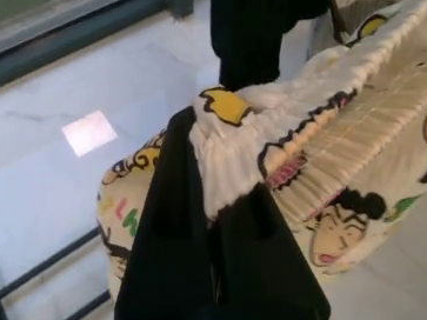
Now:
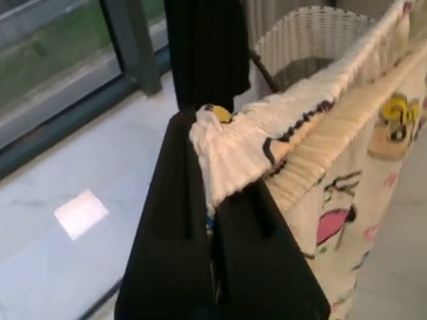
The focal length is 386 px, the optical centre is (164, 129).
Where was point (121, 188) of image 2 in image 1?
[130, 116]
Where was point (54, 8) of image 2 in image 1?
out of view
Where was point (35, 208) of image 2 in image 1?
[35, 122]
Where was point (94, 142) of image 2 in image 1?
[108, 61]
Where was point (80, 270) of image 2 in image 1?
[72, 197]
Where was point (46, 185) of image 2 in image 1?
[49, 99]
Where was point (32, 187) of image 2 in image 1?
[33, 99]
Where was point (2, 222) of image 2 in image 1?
out of view
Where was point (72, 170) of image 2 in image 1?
[79, 87]
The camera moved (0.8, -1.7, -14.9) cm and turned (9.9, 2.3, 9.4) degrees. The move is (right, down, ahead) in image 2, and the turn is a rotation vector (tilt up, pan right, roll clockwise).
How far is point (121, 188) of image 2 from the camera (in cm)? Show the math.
Match in image 1: (130, 116)
Lens distortion: small
With the camera's turn undone = (130, 116) rotated by (-9.9, -2.3, -9.4) degrees = (118, 190)
Parallax in x = 118 − 121 = -3 px, too small to triangulate
Depth by eye ≈ 124.4 cm
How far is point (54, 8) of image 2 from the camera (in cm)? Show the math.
Match in image 1: out of view, so can't triangulate
Depth by eye ≈ 134.5 cm
